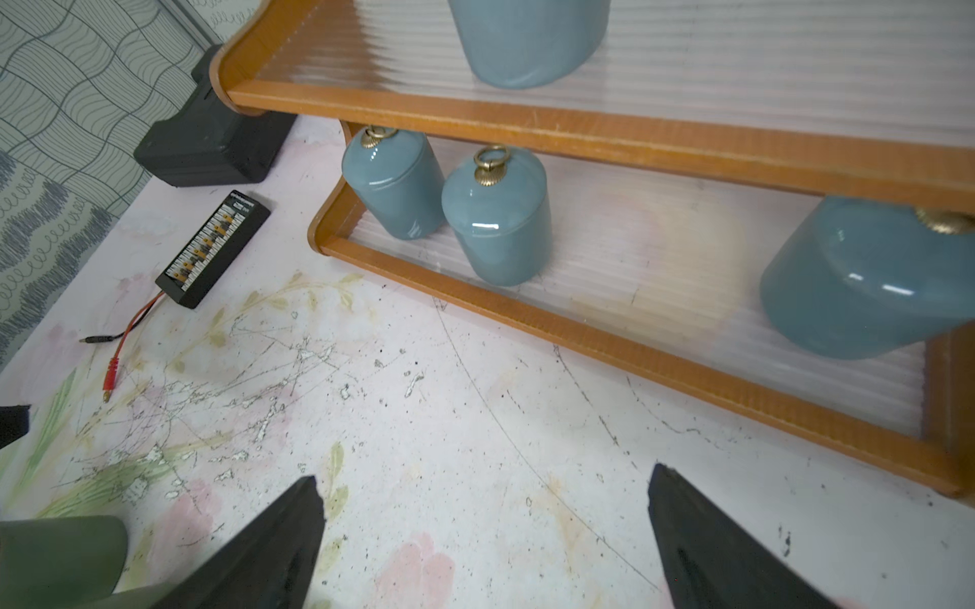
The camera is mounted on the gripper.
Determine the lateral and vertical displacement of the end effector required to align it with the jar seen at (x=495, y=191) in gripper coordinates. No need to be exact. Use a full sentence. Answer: It's 1 centimeter to the right and 5 centimeters up in the gripper's frame.
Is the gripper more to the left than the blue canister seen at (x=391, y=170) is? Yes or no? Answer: No.
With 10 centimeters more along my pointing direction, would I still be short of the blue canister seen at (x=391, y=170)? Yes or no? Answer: Yes.
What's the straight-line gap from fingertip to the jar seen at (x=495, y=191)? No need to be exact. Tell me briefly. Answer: The jar seen at (x=495, y=191) is 17 centimeters away.
